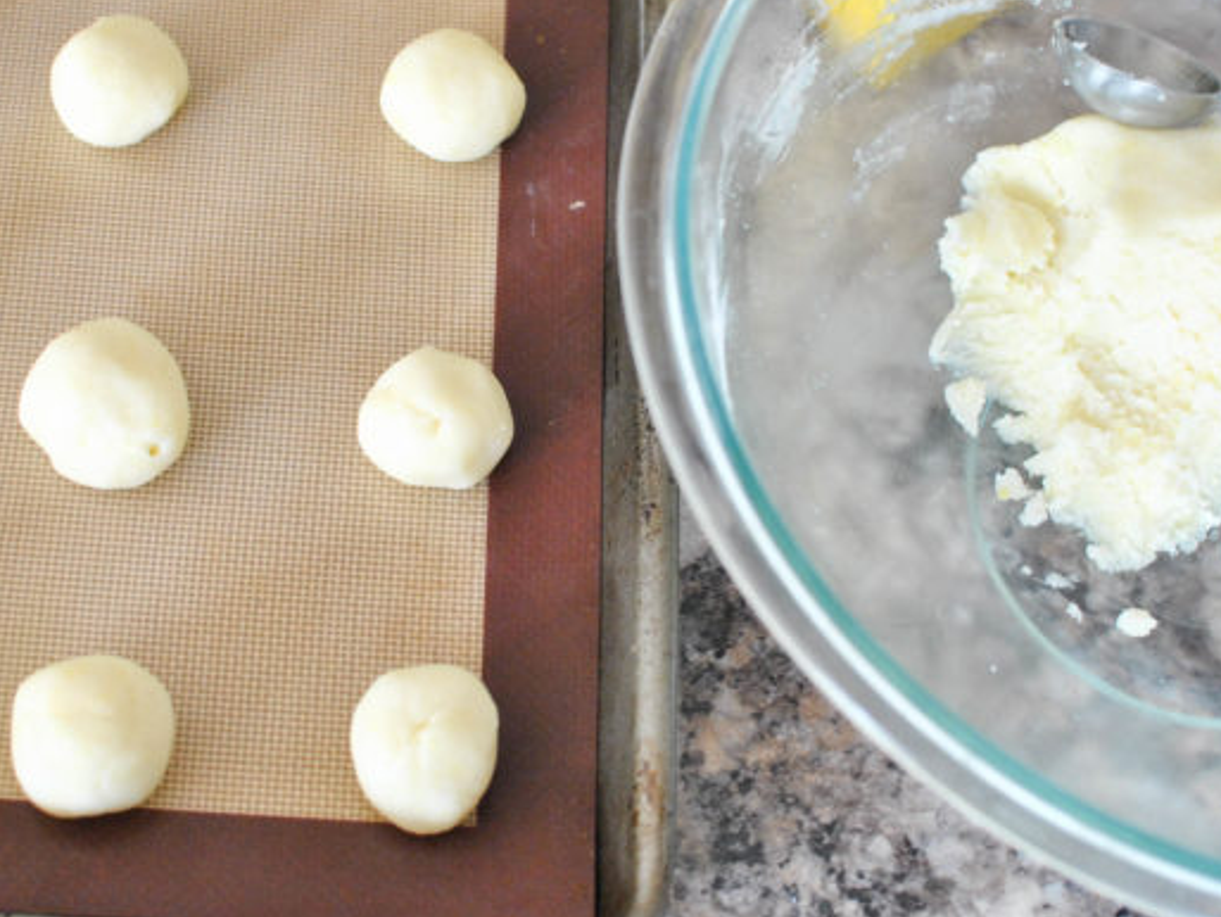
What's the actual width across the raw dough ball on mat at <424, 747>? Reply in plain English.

The raw dough ball on mat at <424, 747> has a width of 3.3 cm.

